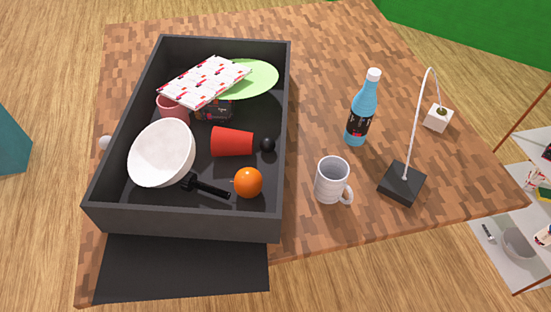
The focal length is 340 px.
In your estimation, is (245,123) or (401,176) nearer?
(401,176)

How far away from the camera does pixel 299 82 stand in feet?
3.601

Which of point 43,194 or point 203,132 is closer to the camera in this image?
point 203,132

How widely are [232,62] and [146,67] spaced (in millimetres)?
239

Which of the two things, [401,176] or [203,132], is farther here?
[203,132]

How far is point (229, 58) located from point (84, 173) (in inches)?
55.12

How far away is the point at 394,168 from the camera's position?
85.9 cm

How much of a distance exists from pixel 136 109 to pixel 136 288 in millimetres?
439

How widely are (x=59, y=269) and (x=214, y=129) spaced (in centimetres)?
134.5

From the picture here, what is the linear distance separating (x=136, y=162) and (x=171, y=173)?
8.6 cm

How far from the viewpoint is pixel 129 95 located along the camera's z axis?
3.417 ft

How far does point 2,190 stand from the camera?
6.276 feet

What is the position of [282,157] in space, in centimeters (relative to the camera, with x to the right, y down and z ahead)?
(1.5, 0.4, 75.8)

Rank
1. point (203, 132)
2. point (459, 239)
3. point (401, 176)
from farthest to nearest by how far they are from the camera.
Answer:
point (459, 239)
point (203, 132)
point (401, 176)

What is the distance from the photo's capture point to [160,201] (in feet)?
2.677

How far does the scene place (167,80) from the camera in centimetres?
108.6

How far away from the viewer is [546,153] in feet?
4.563

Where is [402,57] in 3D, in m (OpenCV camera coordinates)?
(0.445, -0.345, 1.194)

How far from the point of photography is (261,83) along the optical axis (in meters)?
0.957

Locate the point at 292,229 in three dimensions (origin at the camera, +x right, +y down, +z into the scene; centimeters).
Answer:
(4.0, 16.8, 78.3)

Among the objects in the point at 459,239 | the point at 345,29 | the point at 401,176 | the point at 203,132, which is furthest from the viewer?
the point at 459,239

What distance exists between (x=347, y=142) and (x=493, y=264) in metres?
1.324

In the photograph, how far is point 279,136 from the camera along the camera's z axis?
950mm
